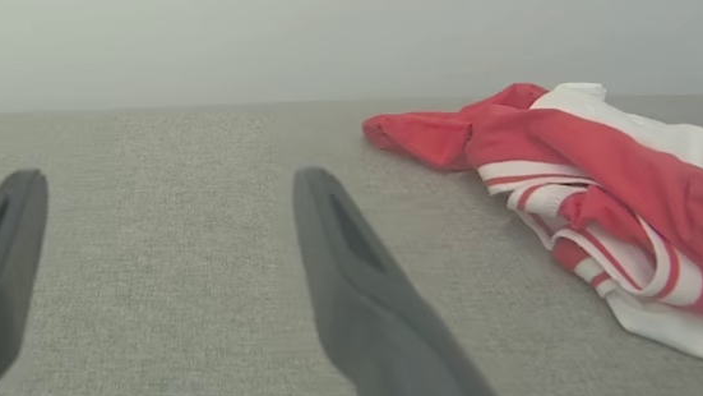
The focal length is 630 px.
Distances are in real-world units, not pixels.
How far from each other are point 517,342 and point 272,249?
0.12 m

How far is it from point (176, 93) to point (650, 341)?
1.691 ft

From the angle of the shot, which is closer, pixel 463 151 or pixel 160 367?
pixel 160 367

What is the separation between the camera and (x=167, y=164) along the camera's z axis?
0.39 m

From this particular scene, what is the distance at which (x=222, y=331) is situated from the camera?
0.887ft

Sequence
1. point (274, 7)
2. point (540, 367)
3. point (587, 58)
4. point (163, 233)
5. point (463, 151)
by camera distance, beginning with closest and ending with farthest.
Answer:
1. point (540, 367)
2. point (163, 233)
3. point (463, 151)
4. point (274, 7)
5. point (587, 58)

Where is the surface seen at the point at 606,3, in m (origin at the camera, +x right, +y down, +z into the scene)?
(0.254, -0.200, 0.699)

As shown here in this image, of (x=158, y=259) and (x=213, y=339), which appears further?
(x=158, y=259)

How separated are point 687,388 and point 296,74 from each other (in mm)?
489

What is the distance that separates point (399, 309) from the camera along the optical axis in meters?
0.08

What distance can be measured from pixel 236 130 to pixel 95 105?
0.31 meters

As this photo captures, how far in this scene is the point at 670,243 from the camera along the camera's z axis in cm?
28.5

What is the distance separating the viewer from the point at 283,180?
14.69 inches

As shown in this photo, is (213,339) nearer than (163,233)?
Yes

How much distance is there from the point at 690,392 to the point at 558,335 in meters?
0.05

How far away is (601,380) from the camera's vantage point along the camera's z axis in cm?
27.4

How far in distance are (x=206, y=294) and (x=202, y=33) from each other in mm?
421

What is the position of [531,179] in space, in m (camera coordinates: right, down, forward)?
(0.085, -0.010, 0.335)

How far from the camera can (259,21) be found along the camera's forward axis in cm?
64.1

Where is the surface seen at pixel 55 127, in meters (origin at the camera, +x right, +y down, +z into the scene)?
(-0.215, -0.051, 0.425)

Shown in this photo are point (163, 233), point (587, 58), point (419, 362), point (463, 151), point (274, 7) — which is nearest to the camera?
point (419, 362)

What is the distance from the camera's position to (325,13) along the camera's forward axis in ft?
2.13

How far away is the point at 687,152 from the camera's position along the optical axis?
0.34 m
